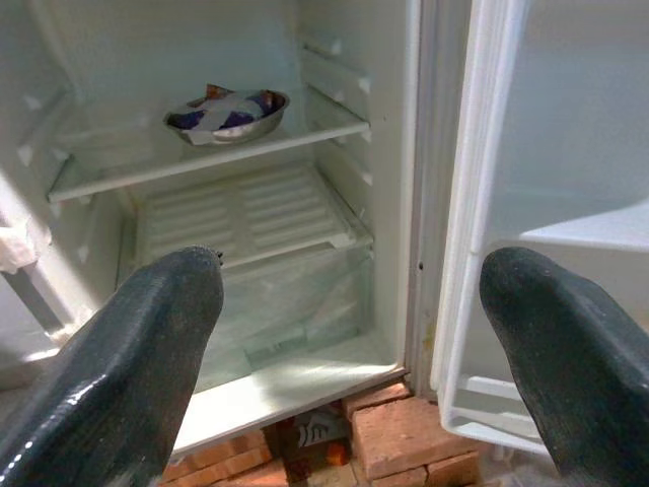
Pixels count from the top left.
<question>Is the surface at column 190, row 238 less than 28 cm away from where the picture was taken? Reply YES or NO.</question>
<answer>NO</answer>
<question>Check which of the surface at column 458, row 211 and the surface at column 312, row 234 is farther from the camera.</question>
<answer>the surface at column 312, row 234</answer>
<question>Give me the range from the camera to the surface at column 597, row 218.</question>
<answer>approx. 38.6 cm</answer>
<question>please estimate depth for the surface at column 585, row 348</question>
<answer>approx. 6.5 cm</answer>
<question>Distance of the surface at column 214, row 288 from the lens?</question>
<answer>approx. 9.6 cm</answer>
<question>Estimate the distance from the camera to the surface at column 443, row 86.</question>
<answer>approx. 38.9 cm</answer>
